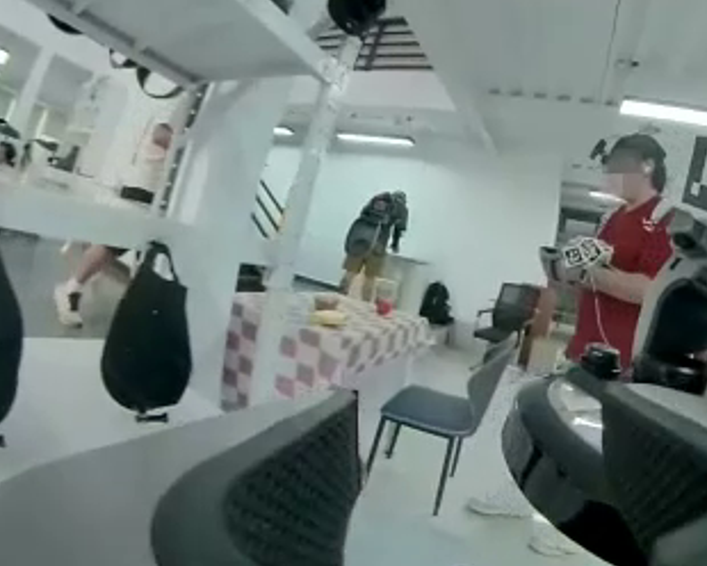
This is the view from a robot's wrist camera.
* **range to the spot at (630, 78):** 1.9 metres
* **distance from camera to the spot at (240, 44):** 0.7 metres
* **farther item, the spot at (361, 352) vs the spot at (379, 101):** the spot at (379, 101)
* **the spot at (454, 489) range from camera:** 1.6 metres
* **range to the spot at (413, 512):** 1.4 metres
* **depth of the spot at (454, 391):** 3.0 metres
* **range the spot at (240, 44) to the spot at (379, 101):** 3.6 metres
